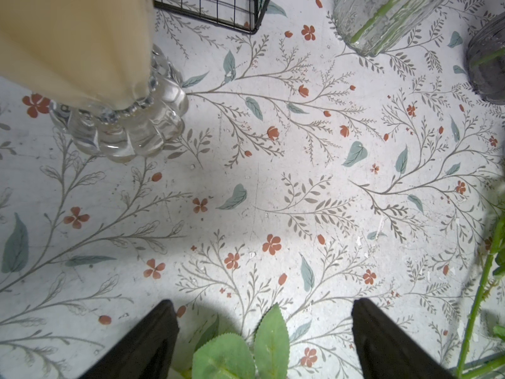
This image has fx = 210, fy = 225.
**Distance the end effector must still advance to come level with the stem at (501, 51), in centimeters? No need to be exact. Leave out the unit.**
22

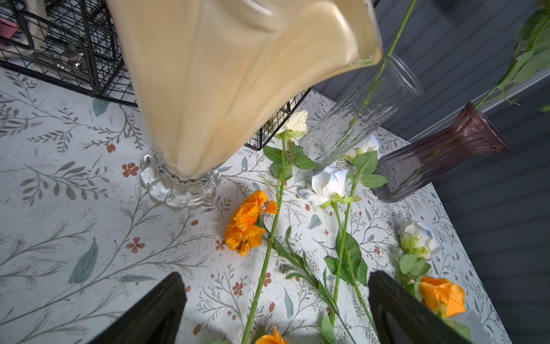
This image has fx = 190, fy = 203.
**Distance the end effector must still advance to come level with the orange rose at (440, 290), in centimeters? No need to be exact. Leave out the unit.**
15

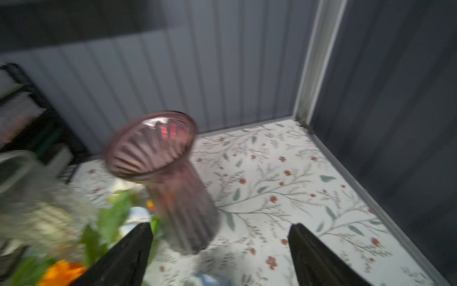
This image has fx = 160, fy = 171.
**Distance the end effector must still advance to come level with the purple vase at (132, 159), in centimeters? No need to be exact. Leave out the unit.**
9

